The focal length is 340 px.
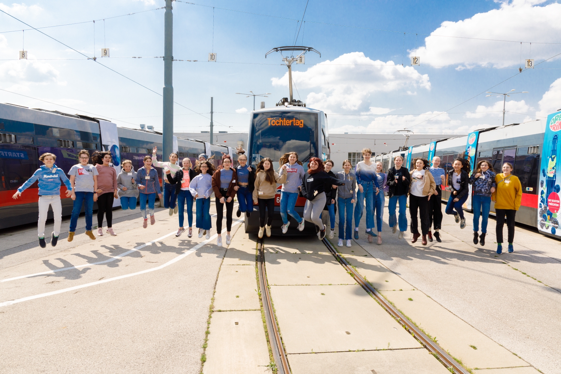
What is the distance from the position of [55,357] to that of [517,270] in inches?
245

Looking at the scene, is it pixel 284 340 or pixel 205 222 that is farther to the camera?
pixel 205 222

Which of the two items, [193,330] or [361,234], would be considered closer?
[193,330]

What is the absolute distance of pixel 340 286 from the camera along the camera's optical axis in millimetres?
4664

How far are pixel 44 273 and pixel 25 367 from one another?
276 cm

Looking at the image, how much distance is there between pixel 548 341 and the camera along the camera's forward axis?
10.6ft

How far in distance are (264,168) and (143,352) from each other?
4226 millimetres

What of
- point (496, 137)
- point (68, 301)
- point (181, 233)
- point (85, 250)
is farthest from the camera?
point (496, 137)

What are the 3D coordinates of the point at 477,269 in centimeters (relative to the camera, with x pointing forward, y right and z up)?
(554, 317, -133)

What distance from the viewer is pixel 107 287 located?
447 centimetres

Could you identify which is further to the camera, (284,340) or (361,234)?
(361,234)

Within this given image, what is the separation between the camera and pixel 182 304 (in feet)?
13.0

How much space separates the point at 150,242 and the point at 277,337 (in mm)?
4802

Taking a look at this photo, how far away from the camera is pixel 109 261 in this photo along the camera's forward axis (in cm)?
570

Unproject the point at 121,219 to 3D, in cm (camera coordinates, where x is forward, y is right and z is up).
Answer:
(1042, -483, -99)

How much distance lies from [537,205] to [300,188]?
6.35m

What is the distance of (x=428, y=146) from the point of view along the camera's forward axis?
1897cm

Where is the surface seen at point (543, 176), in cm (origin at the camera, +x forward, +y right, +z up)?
(857, 655, 26)

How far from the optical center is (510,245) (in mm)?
6633

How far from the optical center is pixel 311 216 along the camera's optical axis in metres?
6.76

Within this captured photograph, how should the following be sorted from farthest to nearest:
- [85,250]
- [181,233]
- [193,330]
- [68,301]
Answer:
[181,233] → [85,250] → [68,301] → [193,330]

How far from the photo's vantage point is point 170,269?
5.31 metres

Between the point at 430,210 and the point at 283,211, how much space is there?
3.36 m
